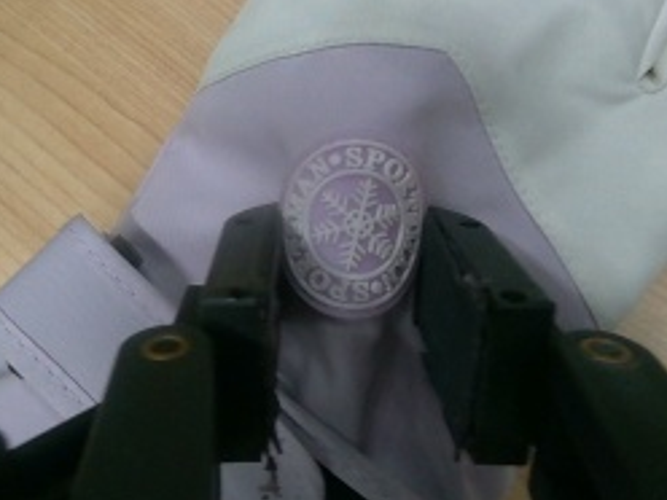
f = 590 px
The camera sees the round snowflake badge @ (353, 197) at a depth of 0.10 metres.
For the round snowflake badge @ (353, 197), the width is 0.02 metres.
